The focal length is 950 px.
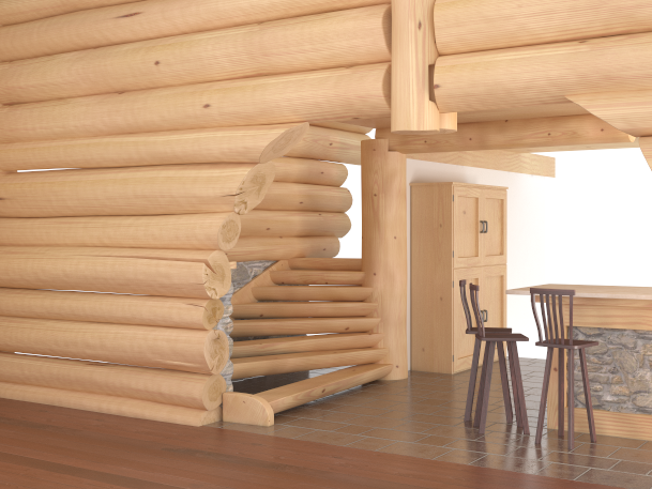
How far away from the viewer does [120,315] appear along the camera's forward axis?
9.29 meters

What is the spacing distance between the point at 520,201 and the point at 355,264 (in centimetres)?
478

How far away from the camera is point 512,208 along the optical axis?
50.0 ft

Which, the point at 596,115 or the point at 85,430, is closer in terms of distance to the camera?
the point at 596,115

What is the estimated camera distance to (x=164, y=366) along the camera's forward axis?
9.06 metres

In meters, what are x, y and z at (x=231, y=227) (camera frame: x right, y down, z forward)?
(-0.88, -0.16, 8.83)

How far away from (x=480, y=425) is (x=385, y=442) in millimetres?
936

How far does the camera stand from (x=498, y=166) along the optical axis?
14.7m

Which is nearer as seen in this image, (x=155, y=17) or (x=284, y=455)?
(x=284, y=455)

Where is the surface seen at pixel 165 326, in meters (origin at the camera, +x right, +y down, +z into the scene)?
(-1.54, 0.79, 9.08)

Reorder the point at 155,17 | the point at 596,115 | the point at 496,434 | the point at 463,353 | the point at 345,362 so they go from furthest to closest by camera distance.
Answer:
the point at 463,353, the point at 345,362, the point at 155,17, the point at 496,434, the point at 596,115

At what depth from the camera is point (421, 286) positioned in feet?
39.9

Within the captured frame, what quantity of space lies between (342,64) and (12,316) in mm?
4785

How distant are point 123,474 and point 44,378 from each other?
3256mm

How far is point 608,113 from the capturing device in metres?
6.76

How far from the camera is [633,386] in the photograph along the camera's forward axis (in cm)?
836

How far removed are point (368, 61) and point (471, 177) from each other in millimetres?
6244

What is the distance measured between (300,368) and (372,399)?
0.84 meters

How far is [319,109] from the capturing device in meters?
8.06

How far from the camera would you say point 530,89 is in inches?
278

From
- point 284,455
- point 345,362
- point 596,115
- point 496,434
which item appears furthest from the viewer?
point 345,362

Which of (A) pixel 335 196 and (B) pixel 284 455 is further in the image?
(A) pixel 335 196

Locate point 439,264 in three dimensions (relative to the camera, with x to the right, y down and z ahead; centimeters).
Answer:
(143, 26, 1202)
